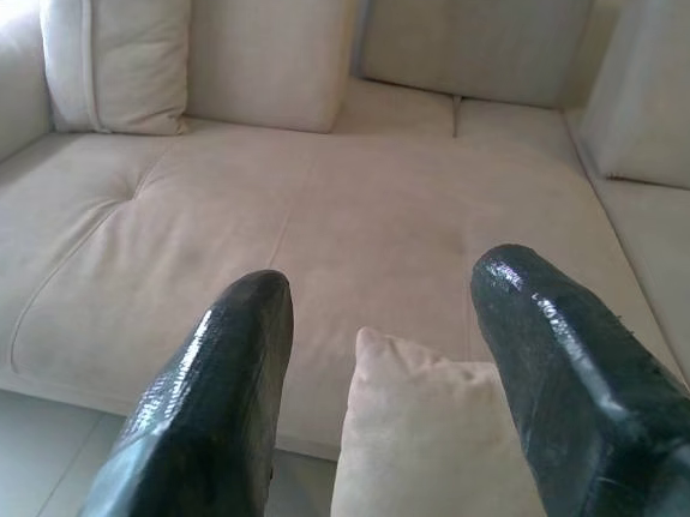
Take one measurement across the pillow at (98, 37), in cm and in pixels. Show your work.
Physical size ≈ 25.2 cm
Edge pixels: (43, 37), (187, 37)
Size in the image = 187 − 43 = 144 px
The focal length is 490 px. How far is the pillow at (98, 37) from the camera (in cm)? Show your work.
Depth = focal length × physical size ÷ size in the image = 490 × 25.2 ÷ 144 = 85.8 cm
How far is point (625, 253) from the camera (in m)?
0.838
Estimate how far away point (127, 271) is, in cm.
67.2
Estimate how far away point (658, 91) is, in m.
0.898
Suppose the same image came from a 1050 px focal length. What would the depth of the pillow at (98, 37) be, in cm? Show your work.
Depth = focal length × physical size ÷ size in the image = 1050 × 25.2 ÷ 144 = 183.8 cm
